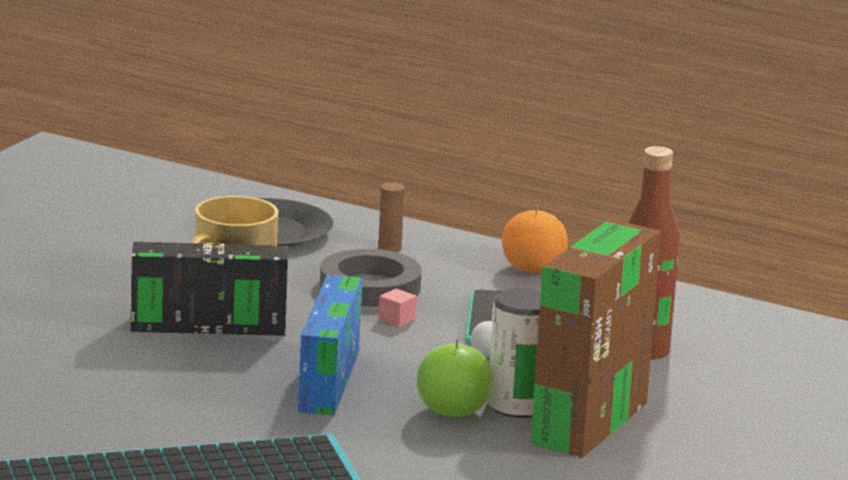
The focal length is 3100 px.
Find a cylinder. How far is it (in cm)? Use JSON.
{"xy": [391, 216], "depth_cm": 361.3}
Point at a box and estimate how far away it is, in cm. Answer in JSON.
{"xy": [209, 288], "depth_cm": 336.1}
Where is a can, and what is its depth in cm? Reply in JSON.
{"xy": [514, 351], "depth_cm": 318.6}
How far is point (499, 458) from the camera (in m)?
3.123
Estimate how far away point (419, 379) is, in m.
3.192
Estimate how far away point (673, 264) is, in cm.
334.3
